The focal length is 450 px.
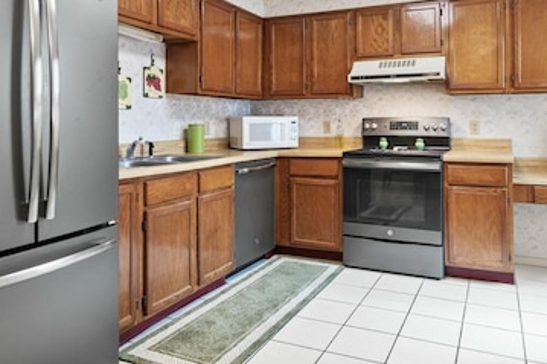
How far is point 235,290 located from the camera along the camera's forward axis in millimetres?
3329

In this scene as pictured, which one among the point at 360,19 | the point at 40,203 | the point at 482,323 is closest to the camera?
the point at 40,203

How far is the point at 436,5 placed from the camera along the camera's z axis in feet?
11.9

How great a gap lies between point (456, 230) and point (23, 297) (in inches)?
110

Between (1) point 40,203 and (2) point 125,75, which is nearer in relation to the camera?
(1) point 40,203

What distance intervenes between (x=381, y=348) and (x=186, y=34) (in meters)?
2.46

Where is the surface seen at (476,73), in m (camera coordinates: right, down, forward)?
(1.68, -0.89, 3.55)

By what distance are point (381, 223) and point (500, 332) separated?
1224 mm

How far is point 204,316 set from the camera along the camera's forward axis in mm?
2918

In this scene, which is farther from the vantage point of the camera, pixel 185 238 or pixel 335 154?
pixel 335 154

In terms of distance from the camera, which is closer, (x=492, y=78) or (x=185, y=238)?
(x=185, y=238)

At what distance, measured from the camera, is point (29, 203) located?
5.75 ft

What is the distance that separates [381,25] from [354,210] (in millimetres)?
1669

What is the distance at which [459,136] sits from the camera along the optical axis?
3.90 metres

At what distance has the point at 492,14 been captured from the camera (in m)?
3.44

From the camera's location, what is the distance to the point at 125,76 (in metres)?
3.22

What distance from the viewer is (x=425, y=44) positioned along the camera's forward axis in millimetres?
3694

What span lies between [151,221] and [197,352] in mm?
739

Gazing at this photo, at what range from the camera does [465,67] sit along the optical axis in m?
3.58

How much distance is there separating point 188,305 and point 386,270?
1548 mm

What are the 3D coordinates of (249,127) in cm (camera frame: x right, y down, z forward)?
(-21, -50, 403)

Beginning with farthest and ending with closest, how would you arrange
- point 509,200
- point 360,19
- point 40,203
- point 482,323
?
1. point 360,19
2. point 509,200
3. point 482,323
4. point 40,203

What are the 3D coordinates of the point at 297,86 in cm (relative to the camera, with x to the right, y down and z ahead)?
(24, -93, 425)
